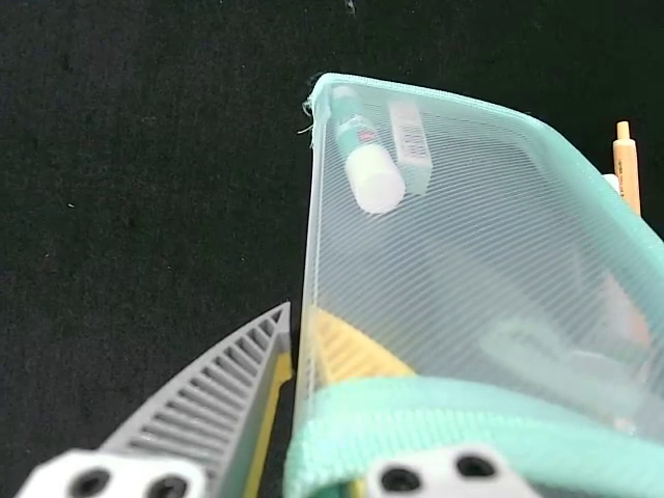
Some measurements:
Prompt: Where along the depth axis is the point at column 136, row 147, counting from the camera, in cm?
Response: 23.6

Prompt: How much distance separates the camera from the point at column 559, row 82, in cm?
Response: 25.5

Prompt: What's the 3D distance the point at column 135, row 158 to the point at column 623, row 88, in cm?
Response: 26.2

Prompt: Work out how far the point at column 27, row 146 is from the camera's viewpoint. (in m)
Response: 0.231

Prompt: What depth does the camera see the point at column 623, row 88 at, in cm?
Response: 25.8

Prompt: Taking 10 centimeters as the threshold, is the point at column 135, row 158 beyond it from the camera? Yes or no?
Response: yes

